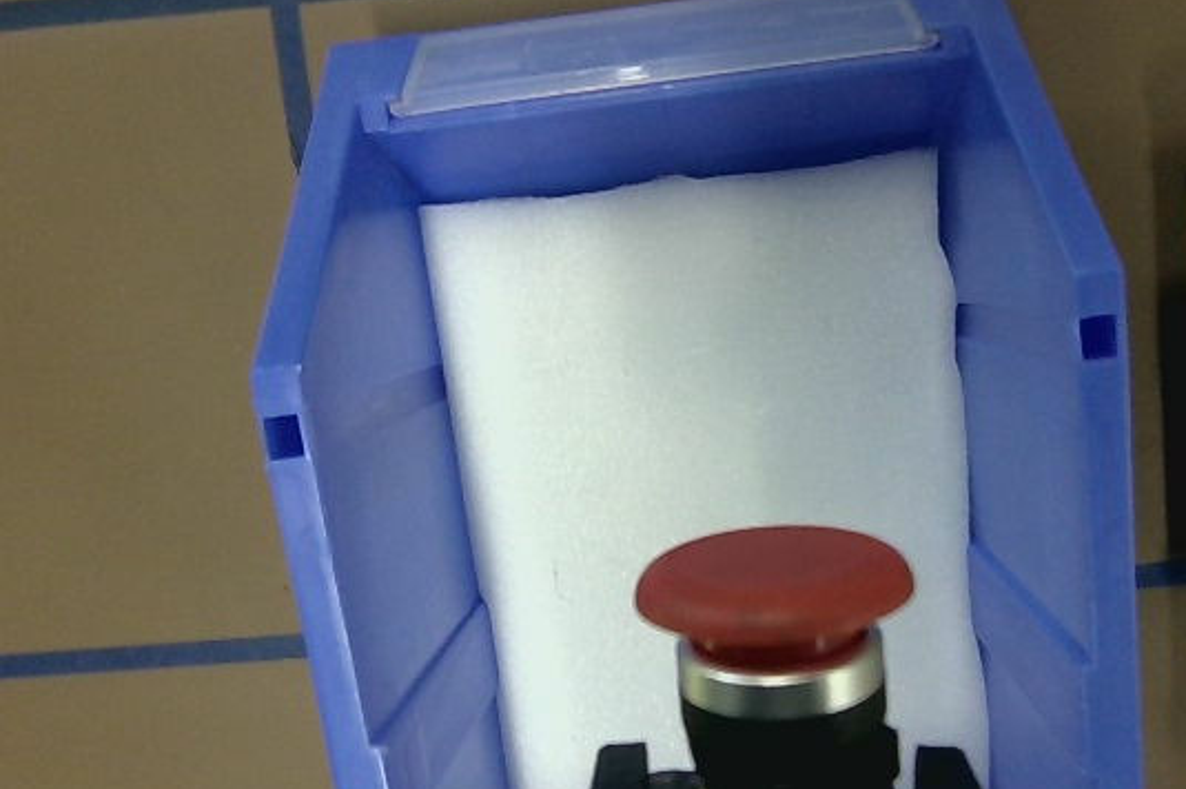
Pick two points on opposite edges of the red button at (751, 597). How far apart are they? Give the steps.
Real span ≈ 4.4 cm
Edge pixels: (635, 597), (910, 597)
Apparent span = 910 - 635 = 275 px
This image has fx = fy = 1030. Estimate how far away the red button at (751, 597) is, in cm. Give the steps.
Distance = focal length * real span / apparent span = 1030 * 4.4 / 275 = 16.5 cm
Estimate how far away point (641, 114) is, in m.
0.30
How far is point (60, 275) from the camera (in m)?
0.36
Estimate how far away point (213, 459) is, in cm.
37.5
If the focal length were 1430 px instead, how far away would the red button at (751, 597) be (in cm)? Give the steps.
Distance = focal length * real span / apparent span = 1430 * 4.4 / 275 = 22.9 cm
